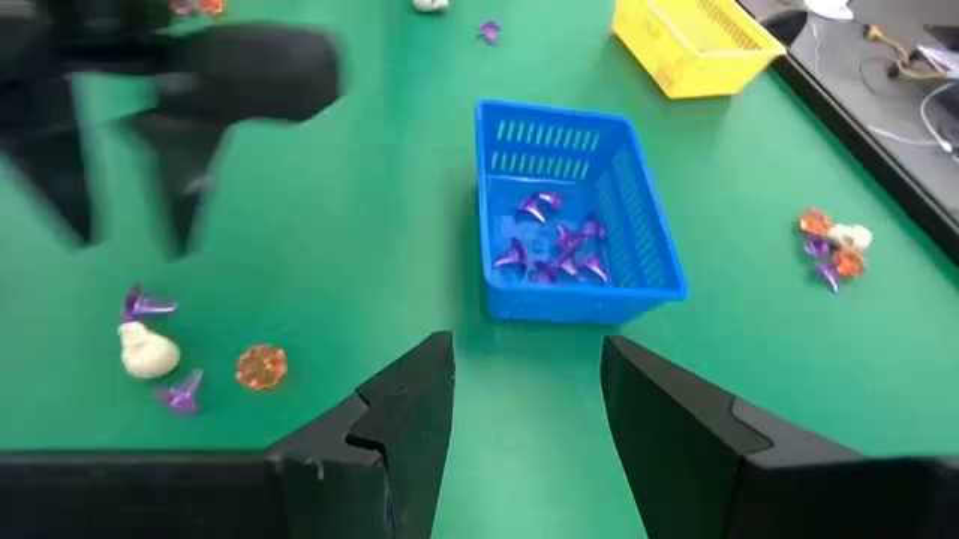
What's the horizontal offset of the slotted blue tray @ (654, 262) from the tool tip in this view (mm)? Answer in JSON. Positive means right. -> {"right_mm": 89}
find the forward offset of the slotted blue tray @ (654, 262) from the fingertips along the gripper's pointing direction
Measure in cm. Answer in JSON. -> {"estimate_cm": 17.8}
